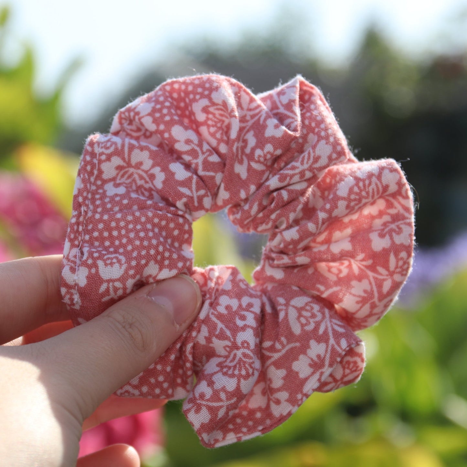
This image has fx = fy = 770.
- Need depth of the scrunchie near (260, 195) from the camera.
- That's 22.5 cm.
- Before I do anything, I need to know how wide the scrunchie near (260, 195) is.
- I'd say 10.3 cm.
